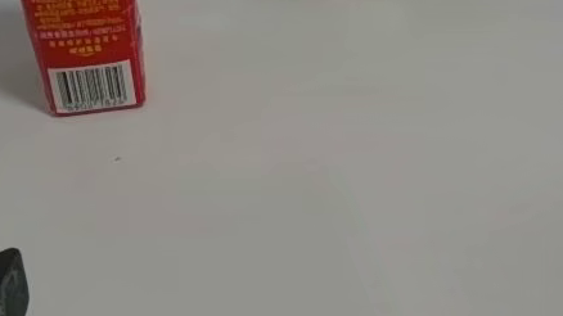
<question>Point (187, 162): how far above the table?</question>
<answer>Its height is 0.0 inches.</answer>
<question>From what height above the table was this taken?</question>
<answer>The camera is at 7.1 inches.</answer>
